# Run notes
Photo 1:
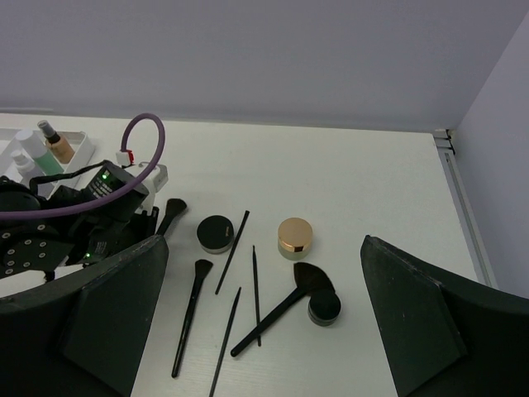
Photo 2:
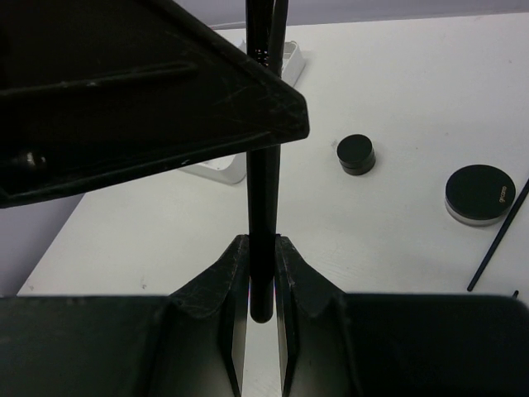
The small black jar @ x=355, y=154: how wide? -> 43 millimeters
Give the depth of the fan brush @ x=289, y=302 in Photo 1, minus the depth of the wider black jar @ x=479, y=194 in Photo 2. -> 159 millimeters
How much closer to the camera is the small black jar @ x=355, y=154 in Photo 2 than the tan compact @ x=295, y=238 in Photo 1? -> 104 millimeters
